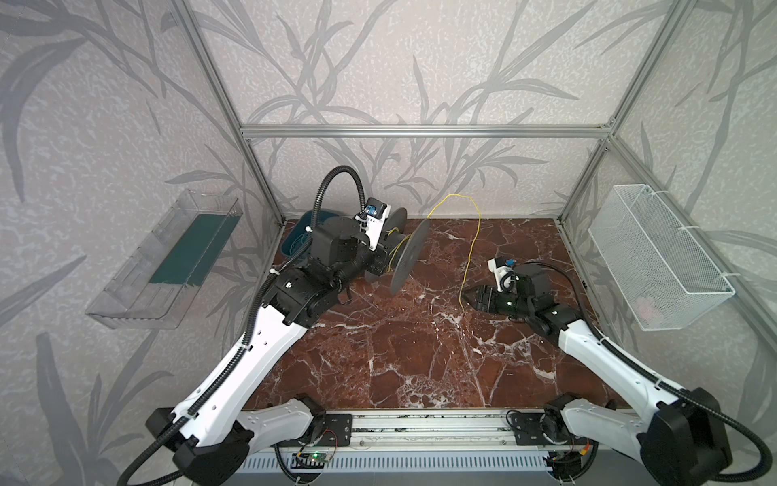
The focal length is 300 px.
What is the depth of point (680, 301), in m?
0.617
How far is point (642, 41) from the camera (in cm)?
79.4
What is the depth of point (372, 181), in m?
1.144
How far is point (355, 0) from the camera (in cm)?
72.8
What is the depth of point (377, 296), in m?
1.007
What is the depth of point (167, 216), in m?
0.697
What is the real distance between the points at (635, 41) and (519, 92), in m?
0.300
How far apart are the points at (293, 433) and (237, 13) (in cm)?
98.8
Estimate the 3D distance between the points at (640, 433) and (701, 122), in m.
0.707
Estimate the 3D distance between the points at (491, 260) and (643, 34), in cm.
71.5
